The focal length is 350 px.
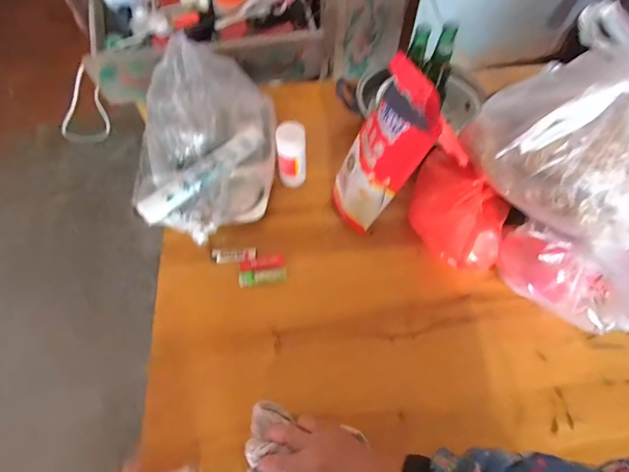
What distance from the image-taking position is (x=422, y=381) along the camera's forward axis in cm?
52.6

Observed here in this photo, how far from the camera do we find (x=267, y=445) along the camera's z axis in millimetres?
427

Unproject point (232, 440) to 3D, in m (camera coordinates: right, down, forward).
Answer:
(-0.110, 0.276, 0.468)

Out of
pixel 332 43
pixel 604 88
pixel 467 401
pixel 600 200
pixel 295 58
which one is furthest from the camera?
pixel 332 43

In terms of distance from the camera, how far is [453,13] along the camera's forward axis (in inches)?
65.37

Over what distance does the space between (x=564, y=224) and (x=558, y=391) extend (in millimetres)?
248

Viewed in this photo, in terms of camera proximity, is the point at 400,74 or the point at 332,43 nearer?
the point at 400,74

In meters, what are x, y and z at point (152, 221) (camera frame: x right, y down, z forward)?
(-0.285, -0.025, 0.610)

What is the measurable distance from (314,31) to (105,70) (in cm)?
50.8

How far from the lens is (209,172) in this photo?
0.64m

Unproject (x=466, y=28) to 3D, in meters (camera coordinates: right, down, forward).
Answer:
(0.728, -0.997, 1.671)

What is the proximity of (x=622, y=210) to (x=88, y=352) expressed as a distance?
1.56 meters

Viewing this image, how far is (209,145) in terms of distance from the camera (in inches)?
26.50

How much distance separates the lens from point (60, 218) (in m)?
1.55

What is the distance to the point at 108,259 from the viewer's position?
146.5cm

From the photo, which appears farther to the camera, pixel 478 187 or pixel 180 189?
pixel 180 189

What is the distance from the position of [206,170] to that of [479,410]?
58.8cm

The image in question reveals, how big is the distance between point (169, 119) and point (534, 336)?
0.72 m

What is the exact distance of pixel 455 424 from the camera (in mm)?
501

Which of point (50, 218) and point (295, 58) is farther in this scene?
point (50, 218)

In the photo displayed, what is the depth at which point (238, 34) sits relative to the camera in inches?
33.19

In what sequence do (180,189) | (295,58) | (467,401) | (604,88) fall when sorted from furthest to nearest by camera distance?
(295,58) > (180,189) > (467,401) > (604,88)

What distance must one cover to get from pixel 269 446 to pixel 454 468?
0.21 m
